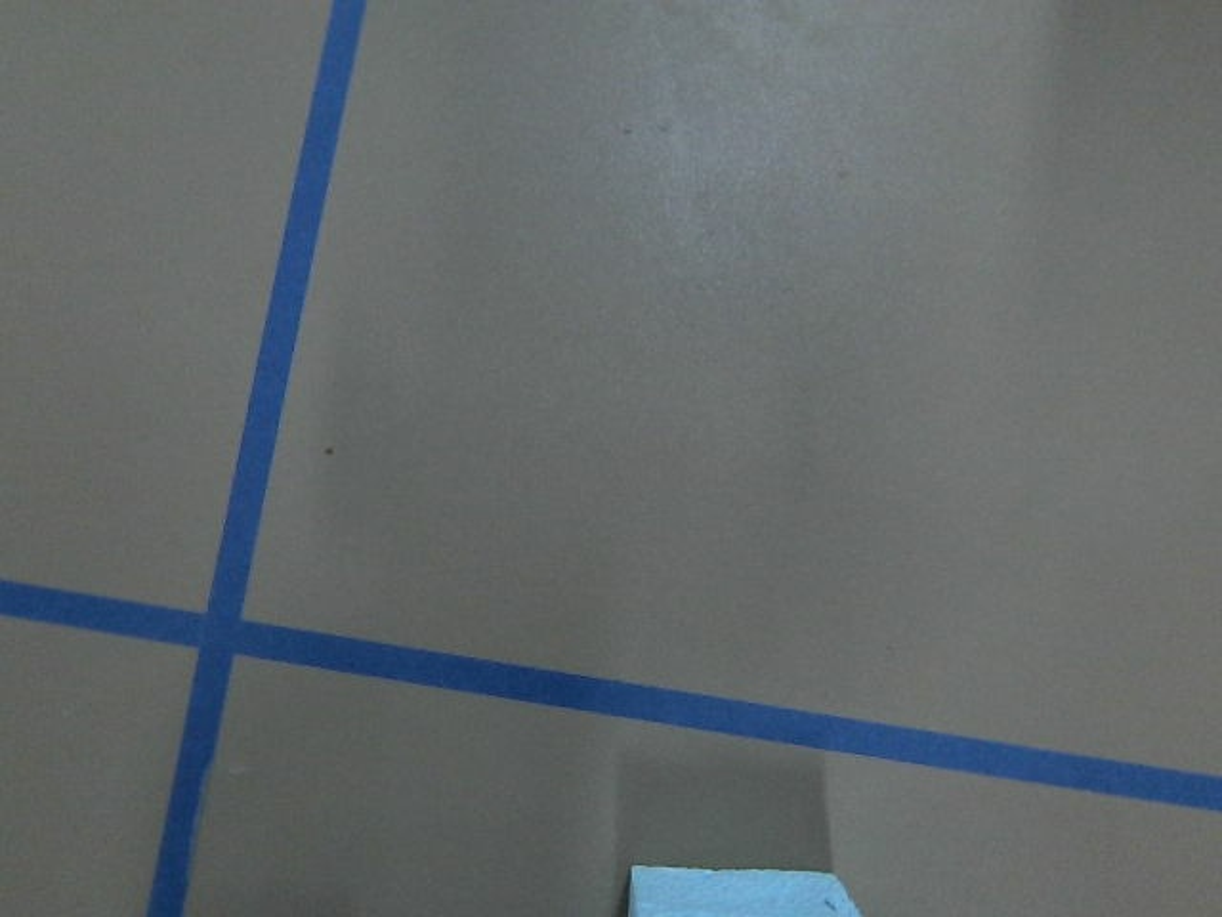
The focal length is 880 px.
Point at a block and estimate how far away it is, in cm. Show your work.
Position in the image: (663, 889)
Endpoints: (631, 891), (844, 891)
Size in pixels = 844 - 631 = 213 px
True size ≈ 5.9 cm
Depth = focal length × true size / size in pixels = 880 × 5.9 / 213 = 24.4 cm
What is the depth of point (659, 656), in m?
0.26
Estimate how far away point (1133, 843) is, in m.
0.26
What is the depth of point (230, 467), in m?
0.26
